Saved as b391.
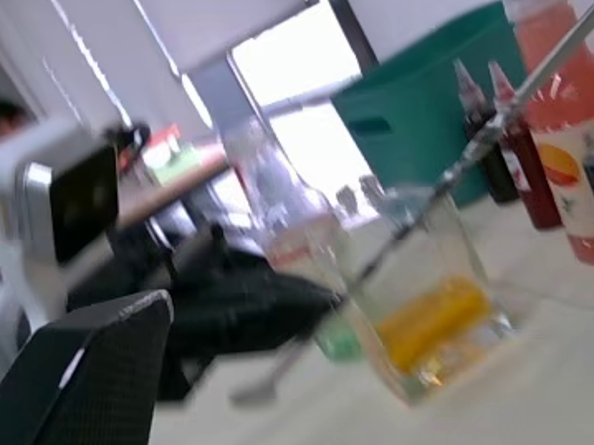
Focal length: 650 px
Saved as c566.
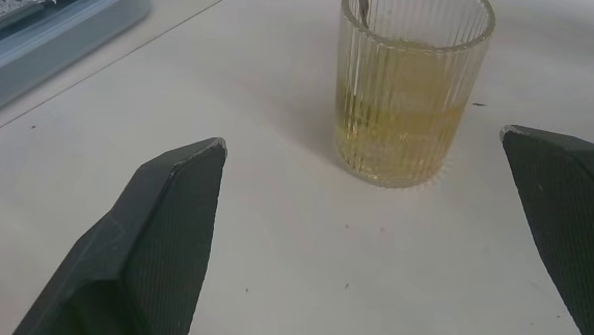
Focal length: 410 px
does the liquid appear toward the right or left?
Right
